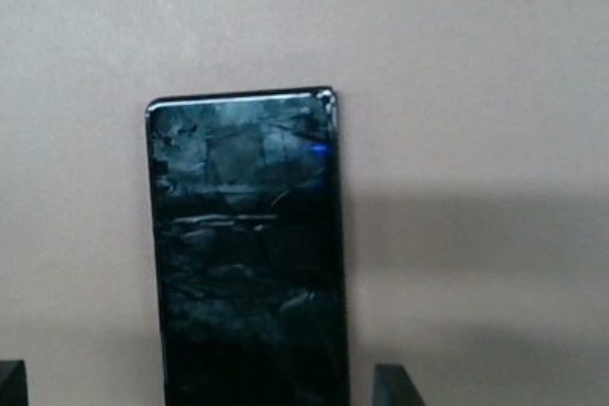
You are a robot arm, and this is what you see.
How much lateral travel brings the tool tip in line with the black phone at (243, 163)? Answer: Best guess: 0.011m to the right.
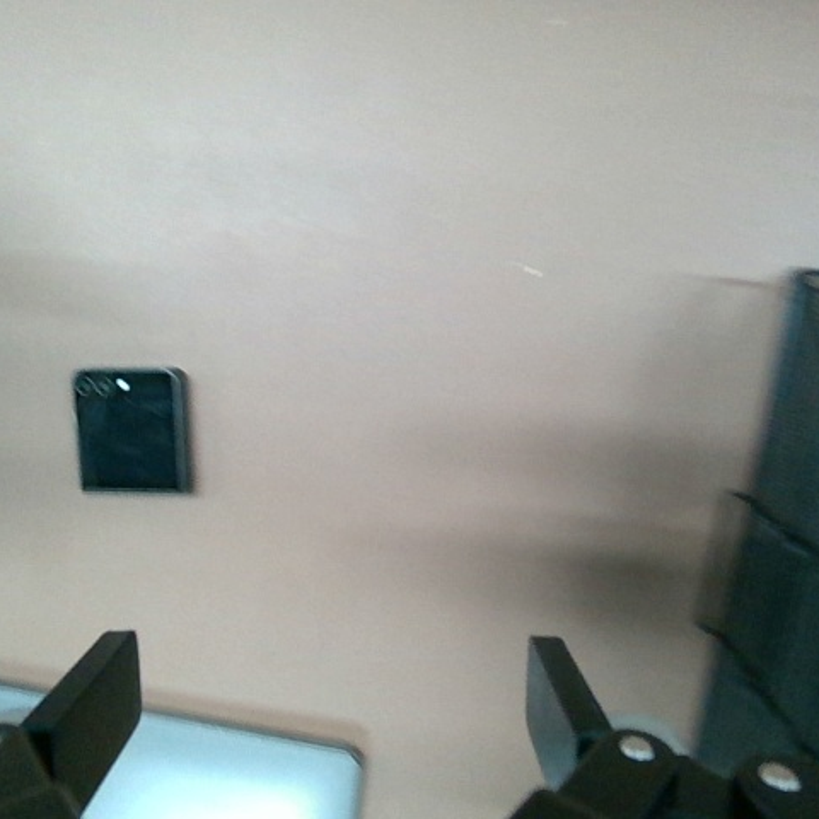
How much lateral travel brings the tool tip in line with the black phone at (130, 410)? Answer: Best guess: 0.155m to the left.
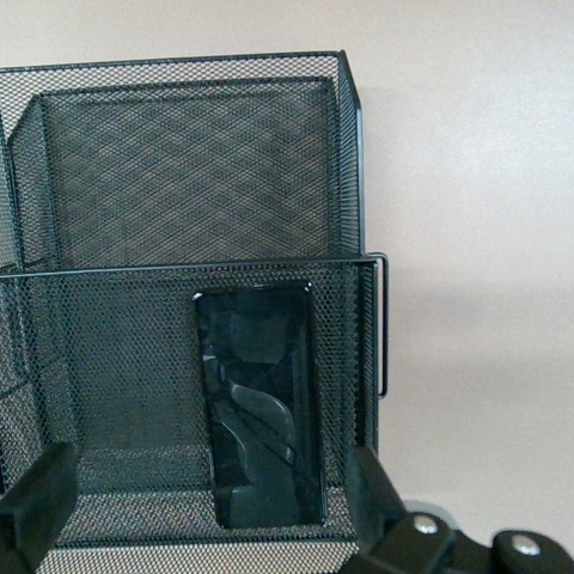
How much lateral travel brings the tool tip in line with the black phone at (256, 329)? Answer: Best guess: 0.017m to the right.
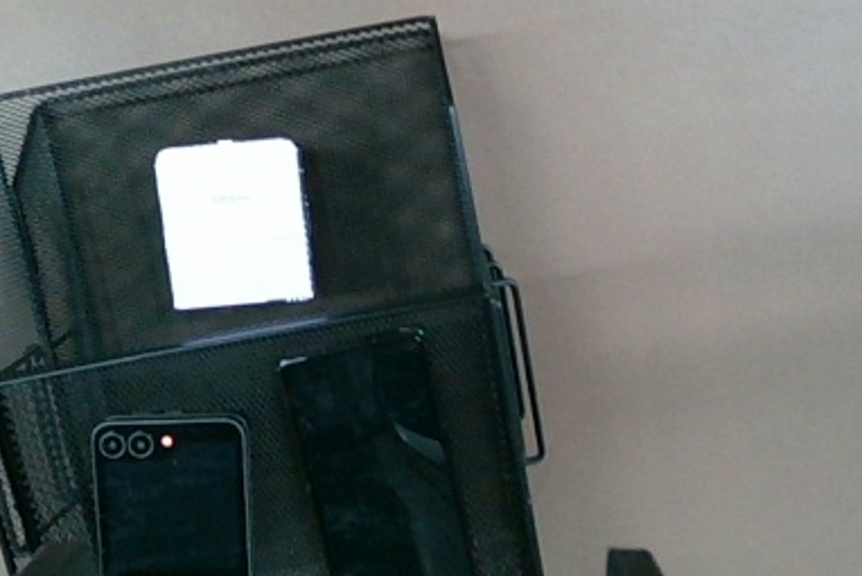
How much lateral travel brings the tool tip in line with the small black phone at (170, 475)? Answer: Best guess: 0.102m to the left.
